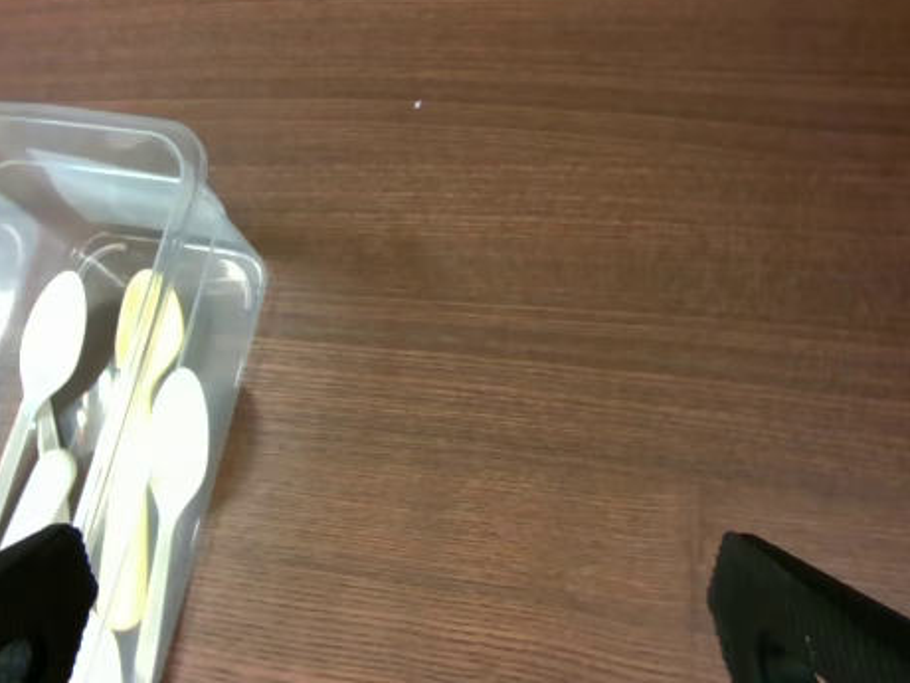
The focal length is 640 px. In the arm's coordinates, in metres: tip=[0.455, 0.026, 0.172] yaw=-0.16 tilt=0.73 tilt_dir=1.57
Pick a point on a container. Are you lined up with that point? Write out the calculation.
Container: at (2, 195)
Where the gripper would land if lowered vertically: (459, 535)
Gap right in the picture ≈ -0.204 m
Gap up in the picture ≈ 0.145 m
Picture right, in the arm's axes = (cos(yaw), sin(yaw)) = (cos(-0.16), sin(-0.16)) = (0.987, -0.159)
Picture up, in the arm's axes = (-sin(yaw), cos(yaw)) = (0.159, 0.987)
Move = gap right * picture right + gap up * picture up = -0.204 * (0.987, -0.159) + 0.145 * (0.159, 0.987) = (-0.178, 0.176) m
New position = tip + move = (0.455, 0.026) + (-0.178, 0.176) = (0.277, 0.202) m
Distance to move = sqrt((-0.178)^2 + 0.176^2) = 0.250 m
Lined up (within 0.02 m)? 0.250 >= 0.02, so no
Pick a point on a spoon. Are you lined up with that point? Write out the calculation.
Spoon: at (52, 345)
Where the gripper would land if lowered vertically: (459, 535)
Gap right in the picture ≈ -0.192 m
Gap up in the picture ≈ 0.083 m
Picture right, in the arm's axes = (cos(yaw), sin(yaw)) = (cos(-0.16), sin(-0.16)) = (0.987, -0.159)
Picture up, in the arm's axes = (-sin(yaw), cos(yaw)) = (0.159, 0.987)
Move = gap right * picture right + gap up * picture up = -0.192 * (0.987, -0.159) + 0.083 * (0.159, 0.987) = (-0.176, 0.112) m
New position = tip + move = (0.455, 0.026) + (-0.176, 0.112) = (0.279, 0.138) m
Distance to move = sqrt((-0.176)^2 + 0.112^2) = 0.209 m
Lined up (within 0.02 m)? 0.209 >= 0.02, so no
